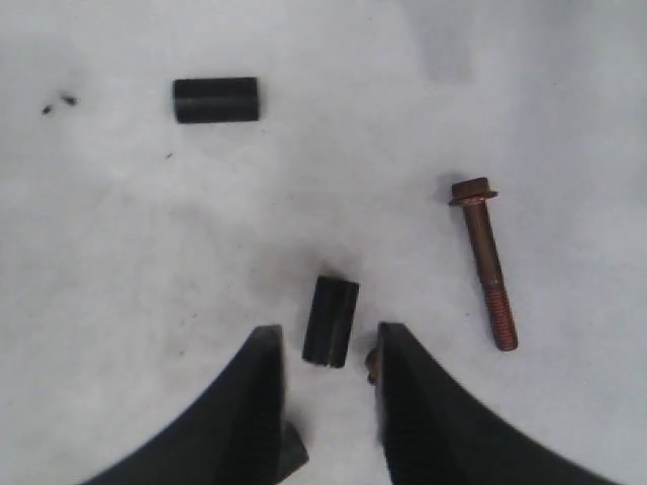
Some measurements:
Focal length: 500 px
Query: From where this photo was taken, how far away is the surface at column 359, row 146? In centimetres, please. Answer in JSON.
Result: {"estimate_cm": 22.6}
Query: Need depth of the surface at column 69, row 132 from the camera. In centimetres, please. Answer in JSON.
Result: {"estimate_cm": 20.9}
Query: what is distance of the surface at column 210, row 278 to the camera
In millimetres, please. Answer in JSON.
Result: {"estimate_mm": 211}
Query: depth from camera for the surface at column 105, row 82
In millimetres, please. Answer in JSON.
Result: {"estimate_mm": 213}
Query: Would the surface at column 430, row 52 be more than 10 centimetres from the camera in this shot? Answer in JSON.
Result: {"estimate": true}
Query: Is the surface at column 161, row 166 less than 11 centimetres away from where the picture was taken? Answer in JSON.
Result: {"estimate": false}
